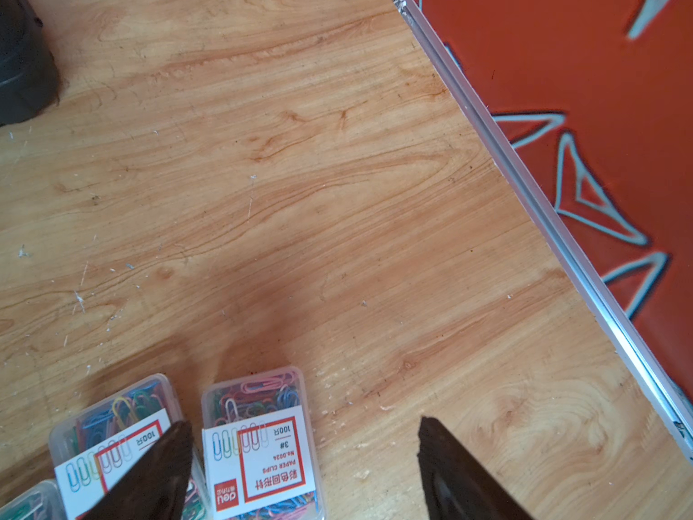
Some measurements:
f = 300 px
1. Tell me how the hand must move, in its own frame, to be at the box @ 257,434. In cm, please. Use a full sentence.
In the gripper frame, the offset from the fingertips to the box @ 257,434 is 2.5 centimetres to the left, 4.6 centimetres down and 3.4 centimetres forward.
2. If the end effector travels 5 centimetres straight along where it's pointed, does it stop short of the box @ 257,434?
no
